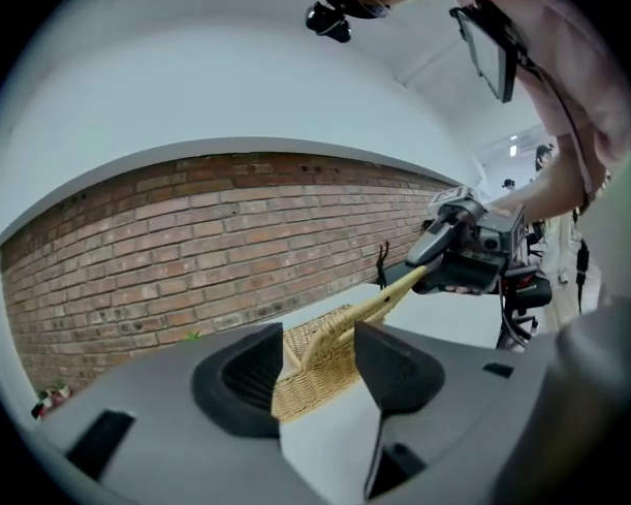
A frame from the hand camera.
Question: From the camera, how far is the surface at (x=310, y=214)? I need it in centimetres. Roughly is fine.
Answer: Roughly 70 centimetres.

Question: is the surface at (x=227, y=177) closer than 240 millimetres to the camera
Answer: Nope

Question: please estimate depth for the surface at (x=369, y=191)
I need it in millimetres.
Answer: Looks like 893 millimetres.

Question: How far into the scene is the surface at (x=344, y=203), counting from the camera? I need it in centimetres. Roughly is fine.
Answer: Estimated at 79 centimetres.

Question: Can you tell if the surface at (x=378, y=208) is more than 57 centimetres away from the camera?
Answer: Yep

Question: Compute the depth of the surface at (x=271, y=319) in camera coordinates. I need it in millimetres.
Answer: Roughly 568 millimetres.

